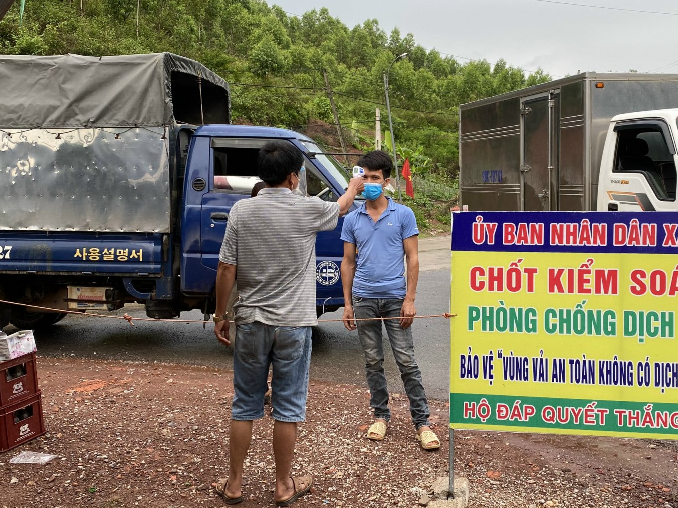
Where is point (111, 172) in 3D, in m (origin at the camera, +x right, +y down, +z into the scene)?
(-2.17, -0.78, 6.82)

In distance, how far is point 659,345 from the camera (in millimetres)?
3257

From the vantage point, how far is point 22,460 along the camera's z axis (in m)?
4.43

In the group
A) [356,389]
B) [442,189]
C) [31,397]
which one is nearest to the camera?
[31,397]

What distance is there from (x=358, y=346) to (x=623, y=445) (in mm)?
3542

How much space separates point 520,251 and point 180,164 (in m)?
4.40

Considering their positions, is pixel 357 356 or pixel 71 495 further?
pixel 357 356

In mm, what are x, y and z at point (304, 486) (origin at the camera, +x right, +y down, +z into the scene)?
(-179, 1260, 3761)

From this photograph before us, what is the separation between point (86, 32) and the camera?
92.5ft

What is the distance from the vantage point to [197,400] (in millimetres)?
5483

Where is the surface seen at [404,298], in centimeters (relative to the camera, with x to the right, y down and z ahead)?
(43, 28, 441)

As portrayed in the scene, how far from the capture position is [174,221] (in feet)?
22.6

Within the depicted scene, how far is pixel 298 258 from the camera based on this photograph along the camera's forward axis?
3.56 meters

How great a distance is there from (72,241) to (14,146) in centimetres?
111

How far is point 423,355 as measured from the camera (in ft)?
23.1

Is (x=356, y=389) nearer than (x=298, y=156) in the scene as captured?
No

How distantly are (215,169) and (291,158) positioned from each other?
3406mm

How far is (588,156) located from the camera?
25.5 ft

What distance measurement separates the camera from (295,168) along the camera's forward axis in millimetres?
3599

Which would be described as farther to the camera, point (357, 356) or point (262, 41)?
point (262, 41)

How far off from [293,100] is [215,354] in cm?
3386

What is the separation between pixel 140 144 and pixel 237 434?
398 centimetres

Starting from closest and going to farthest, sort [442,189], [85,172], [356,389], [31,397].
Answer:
1. [31,397]
2. [356,389]
3. [85,172]
4. [442,189]
